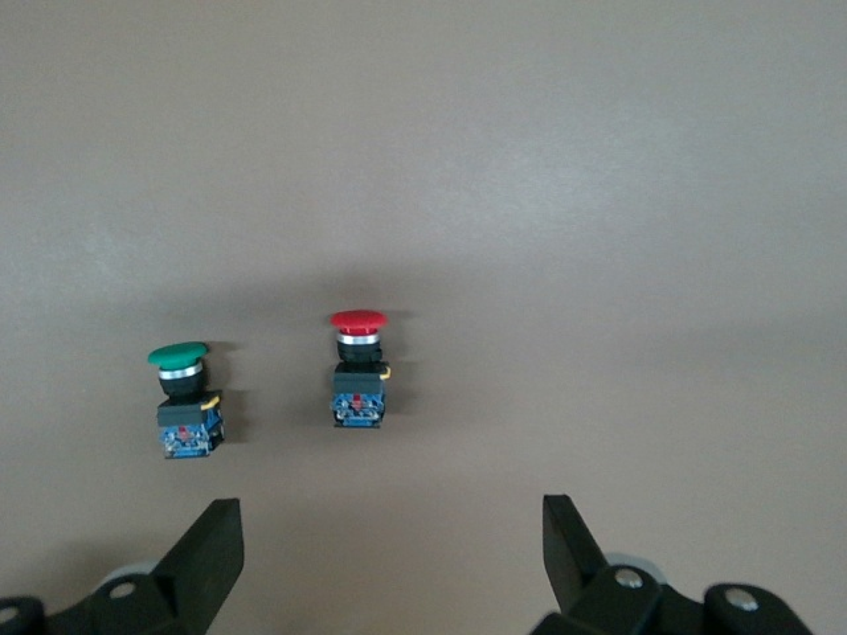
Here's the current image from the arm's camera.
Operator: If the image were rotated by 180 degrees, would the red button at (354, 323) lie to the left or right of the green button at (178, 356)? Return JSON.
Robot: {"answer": "left"}
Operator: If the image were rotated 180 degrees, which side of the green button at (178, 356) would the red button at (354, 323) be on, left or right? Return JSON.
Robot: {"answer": "left"}
